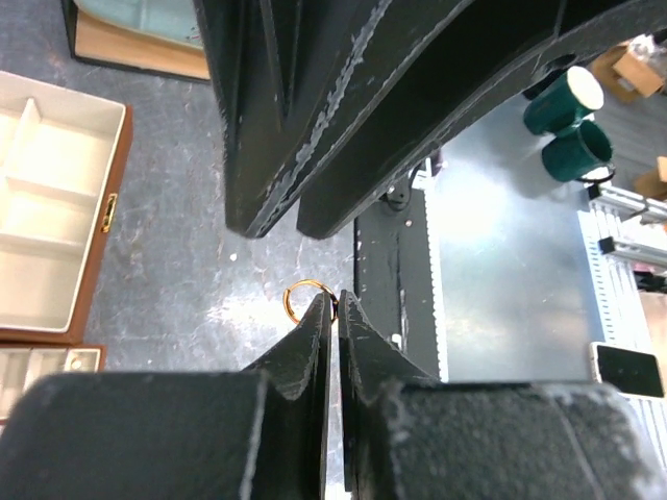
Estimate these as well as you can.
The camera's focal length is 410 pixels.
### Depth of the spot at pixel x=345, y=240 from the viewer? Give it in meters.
0.529m.

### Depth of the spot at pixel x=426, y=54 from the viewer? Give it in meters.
0.099m.

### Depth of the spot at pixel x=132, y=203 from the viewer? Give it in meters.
0.431m.

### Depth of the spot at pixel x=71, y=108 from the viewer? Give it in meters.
0.399m.

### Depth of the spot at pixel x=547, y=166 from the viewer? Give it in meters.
0.756m.

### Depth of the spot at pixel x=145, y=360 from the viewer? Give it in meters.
0.390m.

